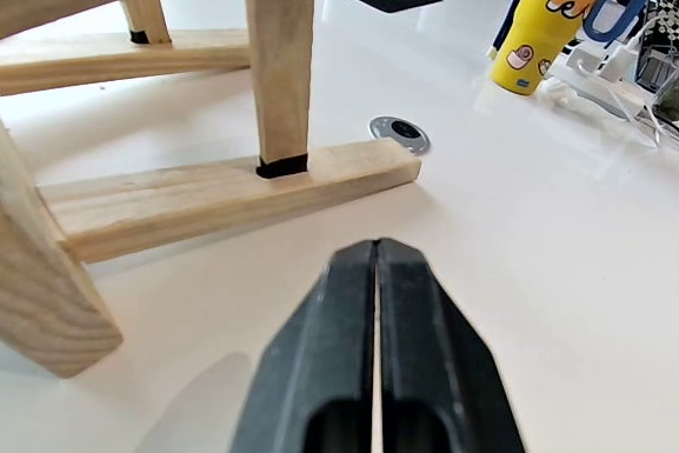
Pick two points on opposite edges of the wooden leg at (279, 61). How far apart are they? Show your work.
Actual span ~ 2.6 cm
Edge pixels: (252, 61), (310, 61)
Span in the image = 310 - 252 = 58 px
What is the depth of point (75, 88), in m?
0.253
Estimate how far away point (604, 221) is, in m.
0.324
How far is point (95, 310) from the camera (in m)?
0.130
